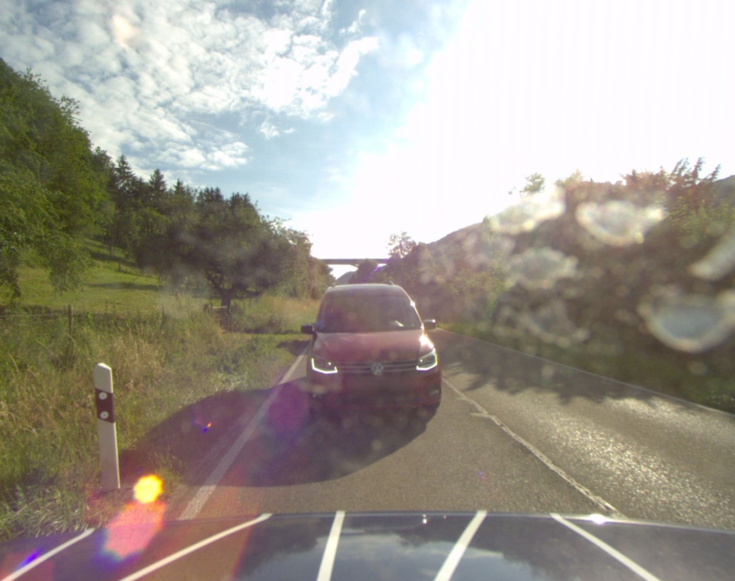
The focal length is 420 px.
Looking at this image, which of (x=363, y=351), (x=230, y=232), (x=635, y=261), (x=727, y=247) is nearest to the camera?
(x=363, y=351)

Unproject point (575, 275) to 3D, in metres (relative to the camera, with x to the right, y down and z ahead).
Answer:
(8.28, -0.57, 17.39)

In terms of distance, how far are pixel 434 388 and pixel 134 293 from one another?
30.6 meters

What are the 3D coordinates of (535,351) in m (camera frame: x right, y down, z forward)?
(4.64, 1.71, 11.96)

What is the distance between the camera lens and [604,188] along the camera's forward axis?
17967 millimetres

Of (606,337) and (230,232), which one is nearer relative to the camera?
(606,337)

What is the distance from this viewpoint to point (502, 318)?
23.8 meters

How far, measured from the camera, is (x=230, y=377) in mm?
8067

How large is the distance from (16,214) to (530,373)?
1250cm

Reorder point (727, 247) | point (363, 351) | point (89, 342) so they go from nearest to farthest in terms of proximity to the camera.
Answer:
1. point (363, 351)
2. point (89, 342)
3. point (727, 247)

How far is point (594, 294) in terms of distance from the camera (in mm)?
15989

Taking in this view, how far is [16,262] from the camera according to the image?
34.2 feet

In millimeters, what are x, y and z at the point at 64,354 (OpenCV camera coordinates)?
(-5082, 1060, 6631)

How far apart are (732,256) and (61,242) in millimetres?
16424

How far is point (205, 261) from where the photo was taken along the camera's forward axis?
2187cm

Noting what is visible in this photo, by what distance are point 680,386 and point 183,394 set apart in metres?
8.33

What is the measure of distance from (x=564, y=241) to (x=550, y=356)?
8064 mm

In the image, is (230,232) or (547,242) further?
(230,232)

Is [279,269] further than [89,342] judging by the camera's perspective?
Yes

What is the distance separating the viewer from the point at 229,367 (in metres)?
8.46

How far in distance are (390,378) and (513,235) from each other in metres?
17.2

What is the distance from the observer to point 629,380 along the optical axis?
307 inches

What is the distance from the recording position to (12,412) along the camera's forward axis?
15.3 feet
